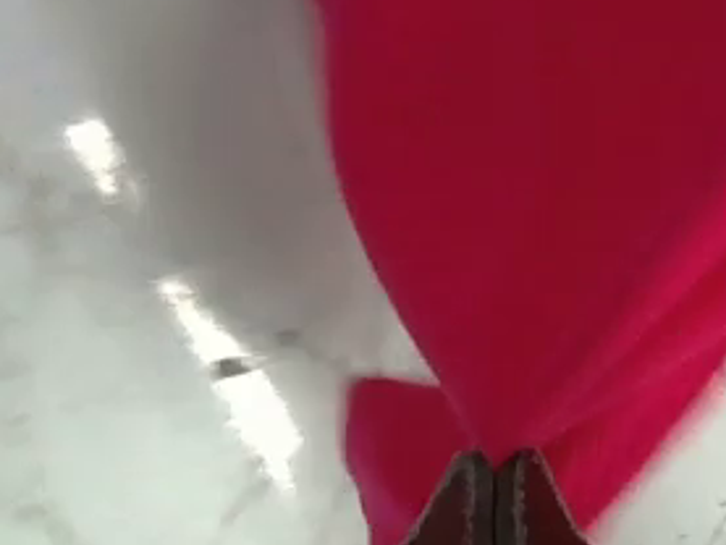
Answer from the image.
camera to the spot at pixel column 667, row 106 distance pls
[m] about 0.245 metres
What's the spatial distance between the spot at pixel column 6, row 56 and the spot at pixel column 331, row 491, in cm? about 13.3 centimetres
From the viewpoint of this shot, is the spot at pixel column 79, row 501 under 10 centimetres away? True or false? false
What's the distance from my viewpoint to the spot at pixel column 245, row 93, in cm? about 24.8 centimetres
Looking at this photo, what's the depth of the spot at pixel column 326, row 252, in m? about 0.261 metres
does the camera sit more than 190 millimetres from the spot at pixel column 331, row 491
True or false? true
